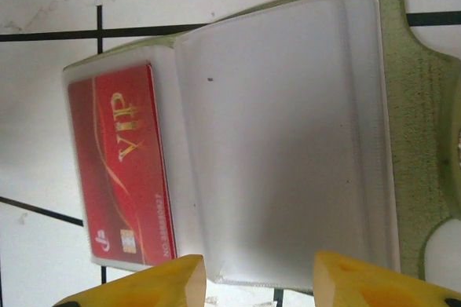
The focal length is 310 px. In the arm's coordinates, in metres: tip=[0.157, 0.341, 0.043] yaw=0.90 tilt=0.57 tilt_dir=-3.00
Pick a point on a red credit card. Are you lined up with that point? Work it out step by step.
Red credit card: pixel (112, 105)
Spot straight below the gripper: (283, 245)
Error right in the picture ~ -0.079 m
Error up in the picture ~ 0.055 m
Picture right, in the arm's axes = (cos(yaw), sin(yaw)) = (cos(0.90), sin(0.90)) = (0.622, 0.783)
Picture up, in the arm's axes = (-sin(yaw), cos(yaw)) = (-0.783, 0.622)
Move = error right * picture right + error up * picture up = -0.079 * (0.622, 0.783) + 0.055 * (-0.783, 0.622) = (-0.092, -0.028) m
Goal = tip + move = (0.157, 0.341) + (-0.092, -0.028) = (0.065, 0.313) m
Length of the move = sqrt((-0.092)**2 + (-0.028)**2) = 0.096 m
Lined up (within 0.02 m)? 0.096 >= 0.02, so no
